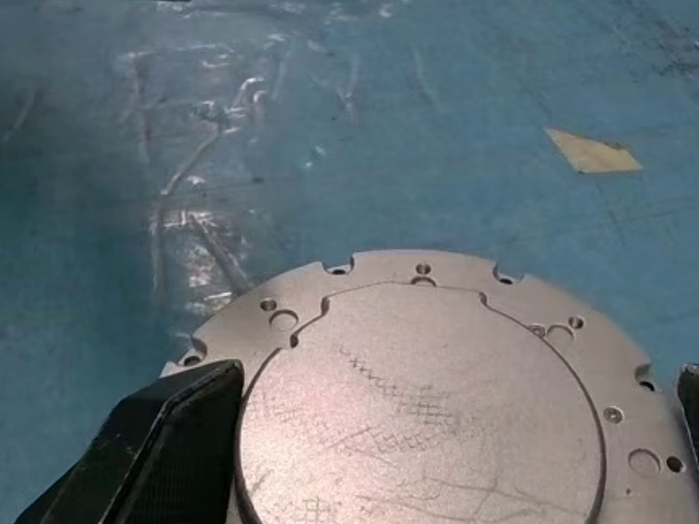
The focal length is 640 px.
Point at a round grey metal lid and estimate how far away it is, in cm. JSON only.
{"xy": [466, 476], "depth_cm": 8.5}
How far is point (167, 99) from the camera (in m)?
0.23
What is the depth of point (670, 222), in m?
0.21
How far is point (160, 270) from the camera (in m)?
0.17
